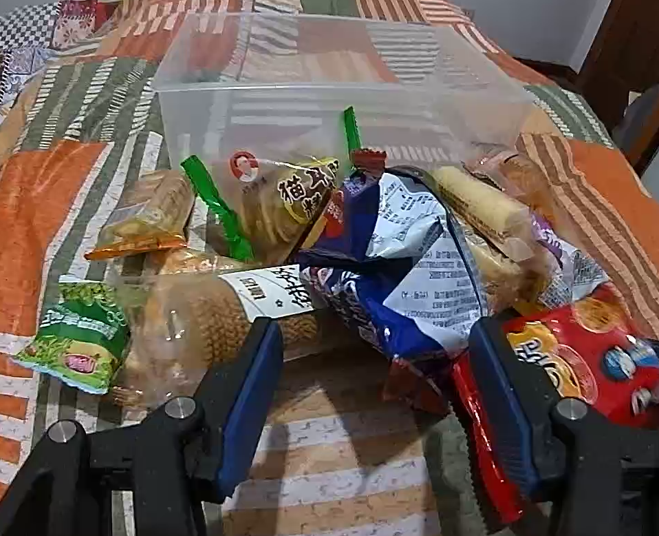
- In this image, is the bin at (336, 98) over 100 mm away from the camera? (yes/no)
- Yes.
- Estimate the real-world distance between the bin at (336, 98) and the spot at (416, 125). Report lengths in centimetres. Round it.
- ~6 cm
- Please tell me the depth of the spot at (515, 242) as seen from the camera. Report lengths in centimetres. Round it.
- Close to 19 cm.
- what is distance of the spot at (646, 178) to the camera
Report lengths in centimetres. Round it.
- It's about 115 cm away.
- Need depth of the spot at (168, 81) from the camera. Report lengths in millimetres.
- 241 mm.
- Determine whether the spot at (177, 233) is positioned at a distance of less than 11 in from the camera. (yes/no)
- Yes.
